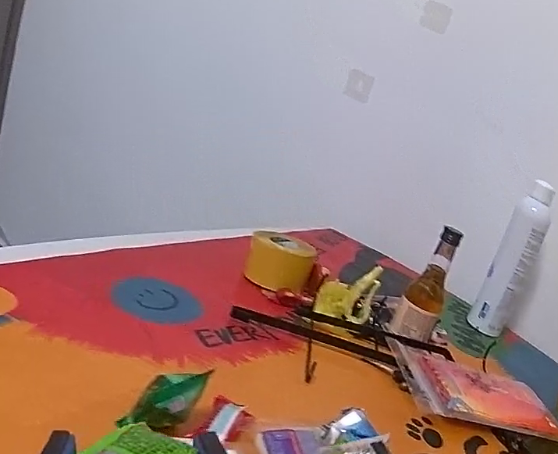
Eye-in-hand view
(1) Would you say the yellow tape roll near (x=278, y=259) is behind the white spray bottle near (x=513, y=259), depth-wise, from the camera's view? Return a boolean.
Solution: False
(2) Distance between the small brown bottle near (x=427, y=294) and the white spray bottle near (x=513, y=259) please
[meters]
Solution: About 0.220 m.
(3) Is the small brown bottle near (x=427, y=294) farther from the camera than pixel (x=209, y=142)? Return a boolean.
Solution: False
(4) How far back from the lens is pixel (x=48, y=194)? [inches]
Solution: About 67.7 in.
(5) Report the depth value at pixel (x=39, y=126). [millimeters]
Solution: About 1743 mm.
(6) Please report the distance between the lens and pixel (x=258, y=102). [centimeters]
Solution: About 121.7 cm.
